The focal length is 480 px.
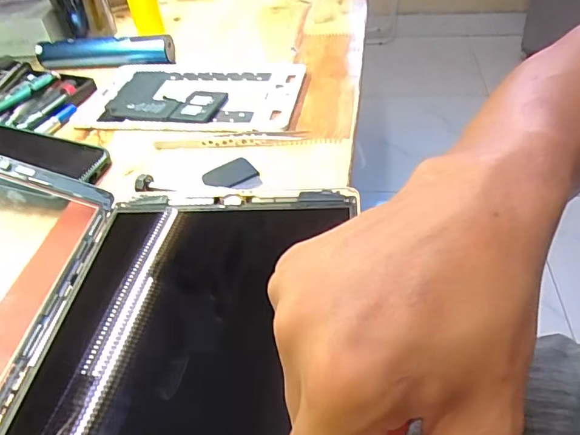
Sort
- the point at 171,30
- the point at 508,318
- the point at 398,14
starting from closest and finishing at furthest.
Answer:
the point at 508,318, the point at 171,30, the point at 398,14

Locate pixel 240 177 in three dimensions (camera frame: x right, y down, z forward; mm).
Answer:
(-38, -30, 365)

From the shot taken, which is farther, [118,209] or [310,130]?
[310,130]

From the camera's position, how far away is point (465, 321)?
0.138 metres

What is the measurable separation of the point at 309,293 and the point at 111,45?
0.446 m

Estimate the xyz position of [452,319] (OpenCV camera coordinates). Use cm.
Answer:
(4.7, 2.9, 13.8)

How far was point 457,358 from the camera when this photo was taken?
0.445 feet

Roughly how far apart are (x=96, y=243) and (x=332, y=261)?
0.656 feet

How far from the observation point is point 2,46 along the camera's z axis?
0.533 meters

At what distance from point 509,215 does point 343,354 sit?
0.251 feet

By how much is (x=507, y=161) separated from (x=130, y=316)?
0.496m

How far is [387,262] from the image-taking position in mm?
150

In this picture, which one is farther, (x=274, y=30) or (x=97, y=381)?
(x=274, y=30)

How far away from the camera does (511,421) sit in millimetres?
141

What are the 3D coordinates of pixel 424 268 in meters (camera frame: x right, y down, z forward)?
(0.041, 0.016, 0.146)

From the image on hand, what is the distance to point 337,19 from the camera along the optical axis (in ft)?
1.922

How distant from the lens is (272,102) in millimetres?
442

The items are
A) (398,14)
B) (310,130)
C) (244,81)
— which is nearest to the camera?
(310,130)

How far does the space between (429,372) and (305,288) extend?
4.4 cm

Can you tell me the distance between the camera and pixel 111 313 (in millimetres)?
550

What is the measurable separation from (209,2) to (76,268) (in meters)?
0.477

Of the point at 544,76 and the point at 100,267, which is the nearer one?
the point at 544,76

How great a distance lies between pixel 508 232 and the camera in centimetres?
15.7
